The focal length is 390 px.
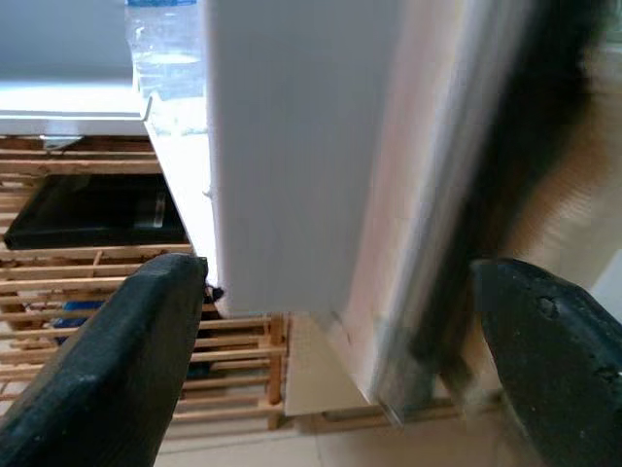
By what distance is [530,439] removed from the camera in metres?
0.075

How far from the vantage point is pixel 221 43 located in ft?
0.377

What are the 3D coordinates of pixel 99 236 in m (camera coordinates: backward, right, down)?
(-0.583, -0.315, 0.011)

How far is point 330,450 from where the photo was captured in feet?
2.650

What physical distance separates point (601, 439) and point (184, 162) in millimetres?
275

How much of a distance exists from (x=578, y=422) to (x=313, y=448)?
2.807ft

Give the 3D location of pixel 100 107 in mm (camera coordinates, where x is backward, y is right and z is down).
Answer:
(-478, -258, -149)

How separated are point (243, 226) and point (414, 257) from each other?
66mm

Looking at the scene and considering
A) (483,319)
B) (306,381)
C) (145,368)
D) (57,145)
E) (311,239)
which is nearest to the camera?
(145,368)

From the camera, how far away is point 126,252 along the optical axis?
1.930 ft

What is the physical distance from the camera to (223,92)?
4.86 inches

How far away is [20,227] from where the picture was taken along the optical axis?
0.563 m

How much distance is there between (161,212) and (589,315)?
608 mm

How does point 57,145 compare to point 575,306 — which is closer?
point 575,306

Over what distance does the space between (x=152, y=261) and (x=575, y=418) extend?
0.084 m

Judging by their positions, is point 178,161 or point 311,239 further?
point 178,161

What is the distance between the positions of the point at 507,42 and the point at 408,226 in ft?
0.190

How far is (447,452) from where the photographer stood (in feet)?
2.718

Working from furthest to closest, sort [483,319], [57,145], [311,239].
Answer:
[57,145], [311,239], [483,319]

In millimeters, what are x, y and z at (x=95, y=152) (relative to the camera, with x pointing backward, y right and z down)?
(-463, -255, -91)

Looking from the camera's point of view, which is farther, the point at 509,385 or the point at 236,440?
the point at 236,440

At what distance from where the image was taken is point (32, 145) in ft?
1.559

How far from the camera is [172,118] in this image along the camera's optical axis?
1.099 feet
